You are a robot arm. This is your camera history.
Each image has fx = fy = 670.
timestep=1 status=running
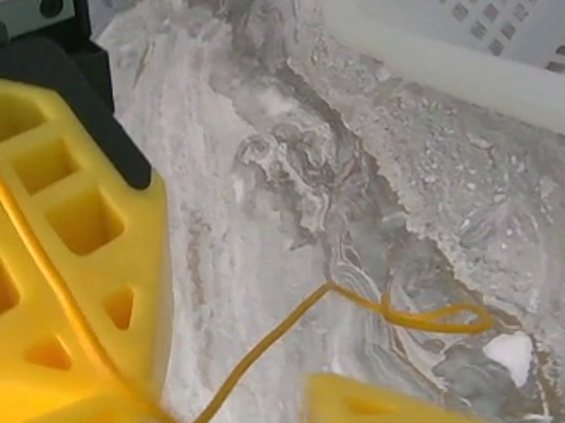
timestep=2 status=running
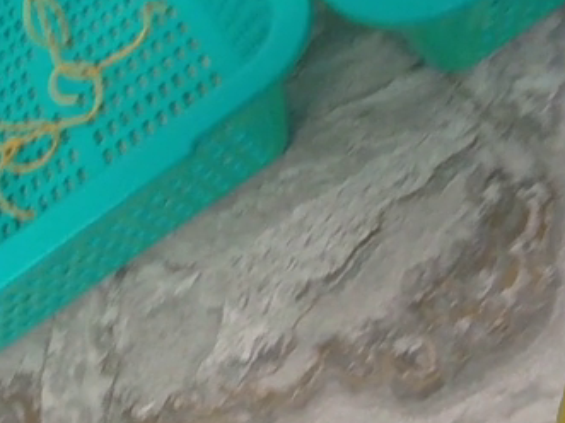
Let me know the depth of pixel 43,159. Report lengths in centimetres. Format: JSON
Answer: {"estimate_cm": 36.7}
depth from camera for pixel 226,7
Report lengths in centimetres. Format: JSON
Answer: {"estimate_cm": 31.0}
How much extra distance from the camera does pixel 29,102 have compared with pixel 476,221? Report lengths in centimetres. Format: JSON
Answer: {"estimate_cm": 10.4}
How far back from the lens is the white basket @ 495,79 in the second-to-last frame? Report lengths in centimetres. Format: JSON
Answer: {"estimate_cm": 21.0}
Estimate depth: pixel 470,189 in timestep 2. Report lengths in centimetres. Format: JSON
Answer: {"estimate_cm": 28.9}
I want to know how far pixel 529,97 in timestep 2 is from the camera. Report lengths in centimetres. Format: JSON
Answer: {"estimate_cm": 29.4}
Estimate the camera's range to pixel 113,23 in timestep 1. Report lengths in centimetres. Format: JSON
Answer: {"estimate_cm": 64.9}
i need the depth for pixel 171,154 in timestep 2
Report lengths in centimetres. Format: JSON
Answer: {"estimate_cm": 21.6}
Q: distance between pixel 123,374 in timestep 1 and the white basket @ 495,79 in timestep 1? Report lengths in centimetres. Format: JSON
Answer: {"estimate_cm": 15.9}
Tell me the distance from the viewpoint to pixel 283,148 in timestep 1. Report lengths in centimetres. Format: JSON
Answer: {"estimate_cm": 41.7}
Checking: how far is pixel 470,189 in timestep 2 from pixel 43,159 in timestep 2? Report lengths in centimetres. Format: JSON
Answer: {"estimate_cm": 22.9}
